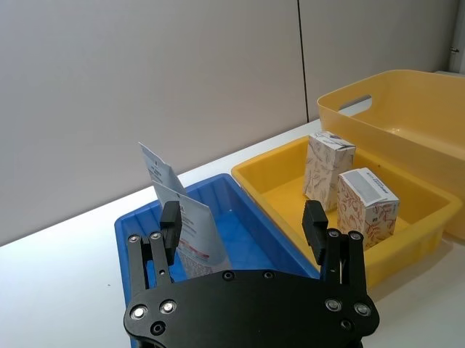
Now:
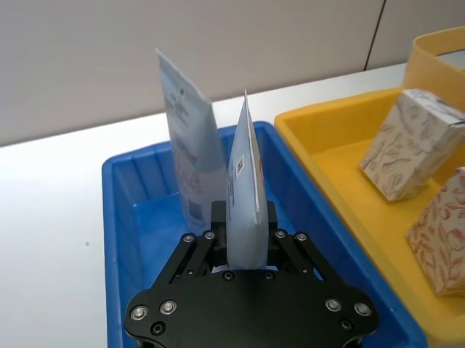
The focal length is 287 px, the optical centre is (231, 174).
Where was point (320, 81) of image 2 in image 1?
[273, 137]
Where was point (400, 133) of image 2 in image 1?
[316, 161]
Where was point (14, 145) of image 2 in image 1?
[49, 226]
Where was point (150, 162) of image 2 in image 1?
[147, 215]
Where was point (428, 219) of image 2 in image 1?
[340, 214]
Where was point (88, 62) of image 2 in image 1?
[98, 157]
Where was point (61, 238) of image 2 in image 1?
[90, 283]
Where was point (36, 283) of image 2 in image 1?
[76, 316]
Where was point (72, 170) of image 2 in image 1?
[93, 236]
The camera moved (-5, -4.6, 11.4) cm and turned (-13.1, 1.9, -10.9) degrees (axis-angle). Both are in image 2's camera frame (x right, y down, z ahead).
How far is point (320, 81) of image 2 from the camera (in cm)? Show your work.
In image 1: (273, 137)
Lens distortion: small
Without the rotation = (273, 137) rotated by (13.1, -1.9, 10.9) degrees = (278, 76)
Shift in x = 278 - 320 = -42 px
Pixels from centre = 278 - 231 = 47 px
Depth = (focal length * move right - pixels from centre * move ahead) / shift = (287 * (-5) - 47 * 11.4) / (-42) = (-1435 - 535.8) / (-42) = -1970.8 / (-42) = 46.9 cm
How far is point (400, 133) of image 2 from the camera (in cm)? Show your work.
In image 1: (316, 161)
Lens distortion: small
Without the rotation = (316, 161) rotated by (13.1, -1.9, 10.9) degrees = (315, 110)
Shift in x = 315 - 400 = -85 px
Pixels from centre = 315 - 231 = 84 px
Depth = (focal length * move right - pixels from centre * move ahead) / shift = (287 * (-5) - 84 * 11.4) / (-85) = (-1435 - 957.6) / (-85) = -2392.6 / (-85) = 28.1 cm
